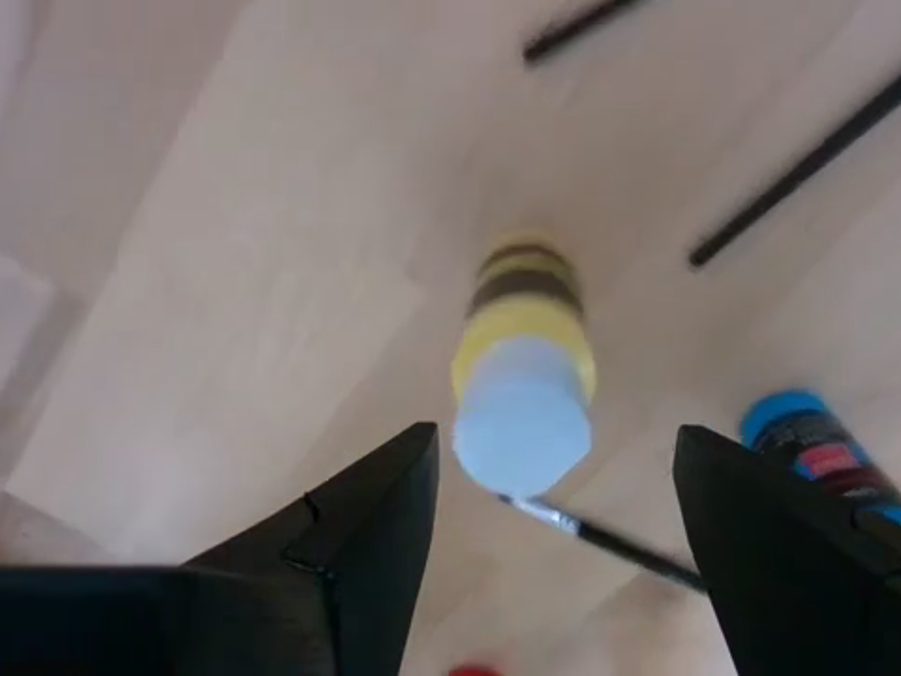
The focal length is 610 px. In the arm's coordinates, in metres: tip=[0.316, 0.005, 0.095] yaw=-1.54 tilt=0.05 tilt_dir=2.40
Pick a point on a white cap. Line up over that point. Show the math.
White cap: at (522, 384)
Spot straight below the gripper: (554, 435)
Error right in the picture ≈ -0.006 m
Error up in the picture ≈ 0.010 m
Picture right, in the arm's axes = (cos(yaw), sin(yaw)) = (cos(-1.54), sin(-1.54)) = (0.031, -1.000)
Picture up, in the arm's axes = (-sin(yaw), cos(yaw)) = (1.000, 0.031)
Move = error right × picture right + error up × picture up = -0.006 × (0.031, -1.000) + 0.010 × (1.000, 0.031) = (0.010, 0.006) m
New position = tip + move = (0.316, 0.005) + (0.010, 0.006) = (0.326, 0.011) m
Length of the move = √(0.010² + 0.006²) = 0.012 m
Already lined up (within 0.02 m)? 0.012 < 0.02, so yes
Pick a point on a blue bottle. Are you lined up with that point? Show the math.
Blue bottle: at (823, 457)
Spot straight below the gripper: (554, 435)
Error right in the picture ≈ 0.086 m
Error up in the picture ≈ -0.042 m
Picture right, in the arm's axes = (cos(yaw), sin(yaw)) = (cos(-1.54), sin(-1.54)) = (0.031, -1.000)
Picture up, in the arm's axes = (-sin(yaw), cos(yaw)) = (1.000, 0.031)
Move = error right × picture right + error up × picture up = 0.086 × (0.031, -1.000) + (-0.042) × (1.000, 0.031) = (-0.039, -0.087) m
New position = tip + move = (0.316, 0.005) + (-0.039, -0.087) = (0.277, -0.082) m
Length of the move = √((-0.039)² + (-0.087)²) = 0.095 m
Lined up (within 0.02 m)? 0.095 ≥ 0.02, so no
